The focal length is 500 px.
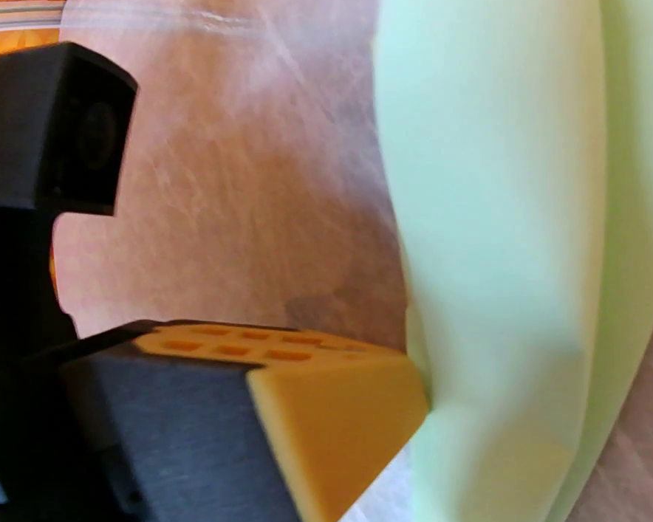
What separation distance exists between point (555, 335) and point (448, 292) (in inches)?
0.98

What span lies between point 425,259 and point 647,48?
62 millimetres

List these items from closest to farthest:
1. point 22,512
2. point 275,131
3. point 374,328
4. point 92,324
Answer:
point 22,512 → point 374,328 → point 275,131 → point 92,324

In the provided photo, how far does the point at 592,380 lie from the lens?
0.257 feet

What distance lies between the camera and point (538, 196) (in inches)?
3.20

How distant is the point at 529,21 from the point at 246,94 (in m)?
0.105

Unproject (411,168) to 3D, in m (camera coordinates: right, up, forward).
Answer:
(0.018, 0.020, 0.104)

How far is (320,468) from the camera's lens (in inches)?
3.32

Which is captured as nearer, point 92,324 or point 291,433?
point 291,433

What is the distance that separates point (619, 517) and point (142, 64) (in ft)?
0.929

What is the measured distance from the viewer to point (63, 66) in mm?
97

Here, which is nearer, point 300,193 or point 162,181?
point 300,193

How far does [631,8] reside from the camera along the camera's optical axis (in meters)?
0.064

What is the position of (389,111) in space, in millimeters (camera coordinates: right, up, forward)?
(14, 34, 108)

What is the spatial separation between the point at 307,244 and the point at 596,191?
0.084m

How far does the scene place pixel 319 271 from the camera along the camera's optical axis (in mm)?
137

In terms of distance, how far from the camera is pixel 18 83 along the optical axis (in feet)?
0.318

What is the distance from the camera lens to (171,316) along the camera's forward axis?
230 mm

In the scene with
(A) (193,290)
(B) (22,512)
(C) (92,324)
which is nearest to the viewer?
(B) (22,512)

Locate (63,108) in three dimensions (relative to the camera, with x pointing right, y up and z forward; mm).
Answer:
(-64, 38, 100)

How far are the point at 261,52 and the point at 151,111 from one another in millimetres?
106

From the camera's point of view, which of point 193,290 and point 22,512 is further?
point 193,290

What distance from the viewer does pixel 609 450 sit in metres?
0.076
